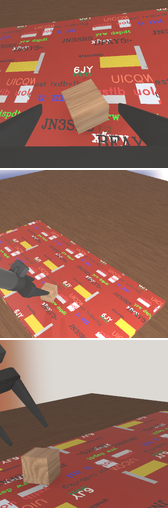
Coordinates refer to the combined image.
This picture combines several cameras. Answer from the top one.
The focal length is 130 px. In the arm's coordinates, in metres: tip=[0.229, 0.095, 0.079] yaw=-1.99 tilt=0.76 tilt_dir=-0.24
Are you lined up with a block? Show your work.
Block: at (86, 105)
Where the gripper would land if lowered straight down: (86, 131)
Error right in the picture ≈ 0.006 m
Error up in the picture ≈ 0.019 m
Picture right, in the arm's axes = (cos(yaw), sin(yaw)) = (cos(-1.99), sin(-1.99)) = (-0.407, -0.913)
Picture up, in the arm's axes = (-sin(yaw), cos(yaw)) = (0.913, -0.407)
Move = error right × picture right + error up × picture up = 0.006 × (-0.407, -0.913) + 0.019 × (0.913, -0.407) = (0.015, -0.013) m
Target = tip + move = (0.229, 0.095) + (0.015, -0.013) = (0.244, 0.082) m
Distance to move = √(0.015² + (-0.013)²) = 0.01985 m
Lined up (within 0.02 m)? 0.01985 < 0.02, so yes
